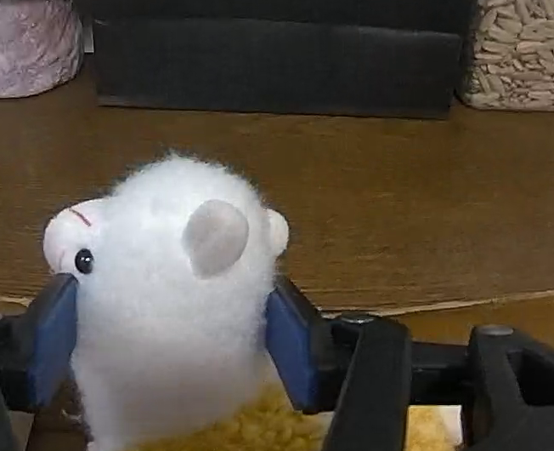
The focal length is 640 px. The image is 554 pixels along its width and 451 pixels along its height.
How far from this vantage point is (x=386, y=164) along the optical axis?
39.7 centimetres

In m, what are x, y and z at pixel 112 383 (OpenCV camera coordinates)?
(-0.037, 0.037, 0.142)

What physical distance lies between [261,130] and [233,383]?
0.969 ft

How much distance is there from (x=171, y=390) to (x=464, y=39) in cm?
34.7

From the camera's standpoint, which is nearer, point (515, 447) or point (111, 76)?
point (515, 447)

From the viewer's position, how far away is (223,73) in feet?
1.394

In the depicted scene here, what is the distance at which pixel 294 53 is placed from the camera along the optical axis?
416mm

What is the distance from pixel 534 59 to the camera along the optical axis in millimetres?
429

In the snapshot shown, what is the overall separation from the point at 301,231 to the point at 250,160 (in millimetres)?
73

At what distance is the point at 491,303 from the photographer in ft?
0.660

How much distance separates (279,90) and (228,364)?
1.034 feet

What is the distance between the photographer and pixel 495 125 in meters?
0.440

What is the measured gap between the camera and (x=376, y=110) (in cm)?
43.8

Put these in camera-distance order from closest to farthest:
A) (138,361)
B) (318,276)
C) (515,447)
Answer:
(515,447)
(138,361)
(318,276)

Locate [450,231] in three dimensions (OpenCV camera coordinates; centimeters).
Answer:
(9.8, 0.5, 34.8)

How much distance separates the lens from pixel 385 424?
7.7 centimetres

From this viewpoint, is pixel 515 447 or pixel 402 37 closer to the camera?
pixel 515 447

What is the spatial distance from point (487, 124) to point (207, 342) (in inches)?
14.16

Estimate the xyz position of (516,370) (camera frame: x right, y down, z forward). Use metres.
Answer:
(0.039, 0.024, 0.096)

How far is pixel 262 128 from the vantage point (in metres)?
0.425

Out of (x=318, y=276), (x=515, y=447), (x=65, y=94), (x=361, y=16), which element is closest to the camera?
(x=515, y=447)

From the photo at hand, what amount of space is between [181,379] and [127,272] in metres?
0.028
